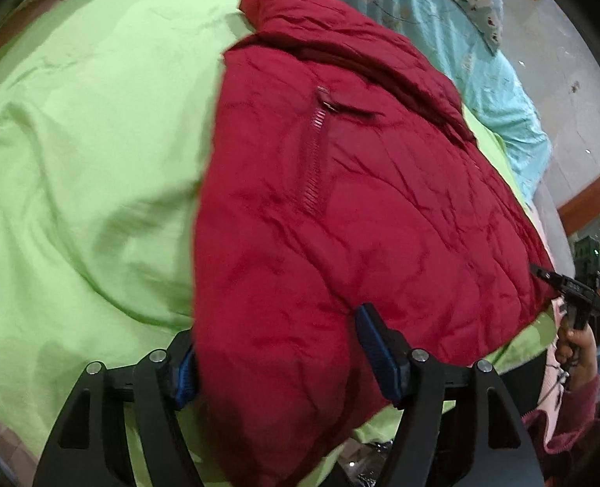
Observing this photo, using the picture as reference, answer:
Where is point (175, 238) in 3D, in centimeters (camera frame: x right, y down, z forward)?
(-6.2, -0.3, 11.0)

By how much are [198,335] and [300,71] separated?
0.750 ft

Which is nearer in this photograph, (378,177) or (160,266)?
(160,266)

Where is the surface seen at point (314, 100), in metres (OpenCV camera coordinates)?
(0.013, -0.116, 0.171)

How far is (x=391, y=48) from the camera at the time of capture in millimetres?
239

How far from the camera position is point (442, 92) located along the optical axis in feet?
0.980

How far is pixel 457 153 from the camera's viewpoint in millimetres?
283

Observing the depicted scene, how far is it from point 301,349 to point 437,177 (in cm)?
21.7

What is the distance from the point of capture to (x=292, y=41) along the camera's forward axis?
195 millimetres

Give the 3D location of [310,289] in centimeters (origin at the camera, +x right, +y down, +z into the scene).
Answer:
(0.5, 2.1, 11.2)

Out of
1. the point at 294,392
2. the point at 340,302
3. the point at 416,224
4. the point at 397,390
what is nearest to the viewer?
the point at 397,390

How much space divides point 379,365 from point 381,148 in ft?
0.544

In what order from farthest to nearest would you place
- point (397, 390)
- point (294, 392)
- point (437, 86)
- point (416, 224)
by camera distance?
point (437, 86)
point (416, 224)
point (294, 392)
point (397, 390)

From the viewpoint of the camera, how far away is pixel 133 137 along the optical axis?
0.119 m

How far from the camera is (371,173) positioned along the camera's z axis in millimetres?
164

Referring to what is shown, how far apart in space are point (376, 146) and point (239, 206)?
0.433 feet

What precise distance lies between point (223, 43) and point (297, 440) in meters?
0.365

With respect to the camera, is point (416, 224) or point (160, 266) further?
point (416, 224)

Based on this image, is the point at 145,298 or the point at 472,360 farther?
the point at 472,360

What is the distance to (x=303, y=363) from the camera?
0.093 metres

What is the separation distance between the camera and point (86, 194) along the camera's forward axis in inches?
3.38

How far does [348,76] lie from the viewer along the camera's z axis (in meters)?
0.223

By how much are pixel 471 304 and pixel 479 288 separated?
3.1cm
